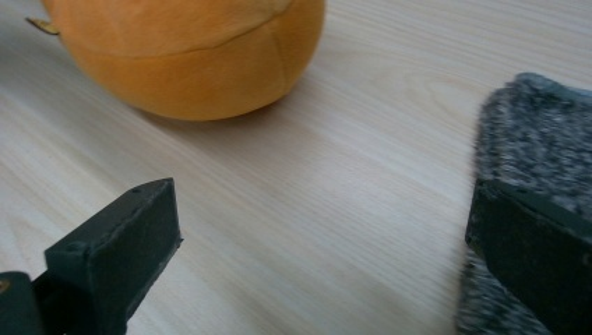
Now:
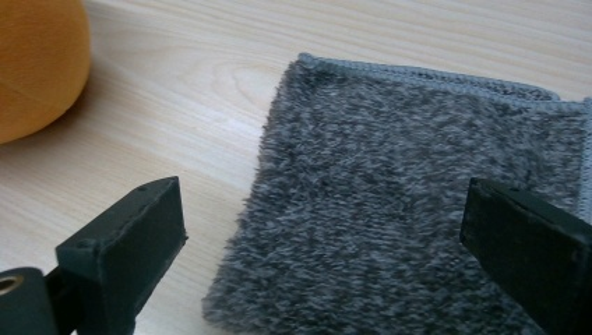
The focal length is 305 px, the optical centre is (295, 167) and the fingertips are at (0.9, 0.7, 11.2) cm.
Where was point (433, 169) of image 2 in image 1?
out of view
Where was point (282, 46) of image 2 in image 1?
[473, 65]
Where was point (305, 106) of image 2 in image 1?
[530, 127]
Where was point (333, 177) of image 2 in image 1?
[584, 207]
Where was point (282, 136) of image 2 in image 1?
[519, 154]
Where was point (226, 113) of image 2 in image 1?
[426, 123]
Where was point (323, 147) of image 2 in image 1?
[563, 172]
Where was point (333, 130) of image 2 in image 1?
[570, 156]
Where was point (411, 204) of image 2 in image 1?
out of view
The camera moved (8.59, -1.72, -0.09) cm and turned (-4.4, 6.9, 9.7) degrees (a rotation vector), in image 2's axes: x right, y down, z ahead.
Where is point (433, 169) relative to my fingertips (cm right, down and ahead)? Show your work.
Same point in image 1: out of view, so can't triangulate
Estimated depth ≈ 13.4 cm
Right of the camera = (x - centre x) * depth / focal length = (433 - 295) * 13.4 / 305 = 6.1 cm
Down from the camera = (y - centre y) * depth / focal length = (169 - 167) * 13.4 / 305 = 0.1 cm
Offset = (right, down, depth) - fingertips = (6.1, 0.1, 13.4) - (0.9, 0.7, 11.2) = (5.2, -0.6, 2.2) cm
Between the fingers? no
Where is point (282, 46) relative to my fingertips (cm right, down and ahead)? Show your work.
Same point in image 1: (473, 65)
Lens distortion: small
Without the rotation = (473, 65) rotated by (4.4, -6.9, -9.7) degrees = (411, 20)
Shift in x = 411 - 282 = 129 px
Pixels from centre = 411 - 295 = 116 px
Depth = (focal length * move right - pixels from centre * move ahead) / shift = (305 * 8.59 - 116 * (-0.09)) / 129 = (2619.95 - (-10.44)) / 129 = 2630.39 / 129 = 20.4 cm
Right of the camera = (x - centre x) * depth / focal length = (282 - 295) * 20.4 / 305 = -0.9 cm
Down from the camera = (y - centre y) * depth / focal length = (46 - 167) * 20.4 / 305 = -8.1 cm
Offset = (right, down, depth) - fingertips = (-0.9, -8.1, 20.4) - (0.9, 0.7, 11.2) = (-1.8, -8.8, 9.2) cm
Between the fingers? no
